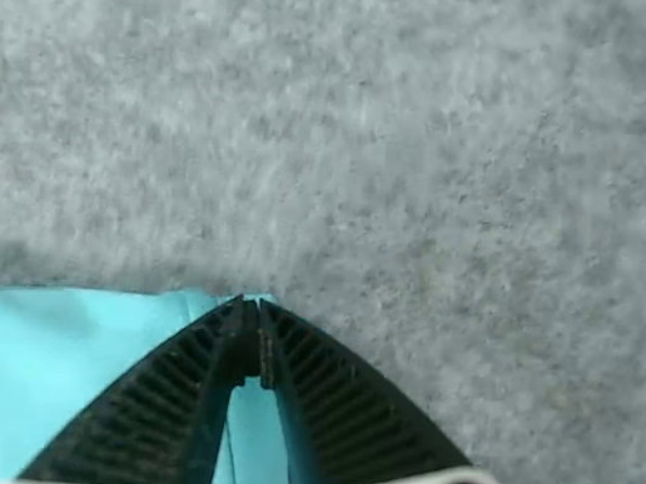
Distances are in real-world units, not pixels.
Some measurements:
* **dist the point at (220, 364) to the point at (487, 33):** 9.5 cm
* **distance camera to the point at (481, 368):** 14.5 cm
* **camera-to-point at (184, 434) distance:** 8.9 cm
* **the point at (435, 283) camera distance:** 14.1 cm
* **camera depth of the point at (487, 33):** 13.3 cm
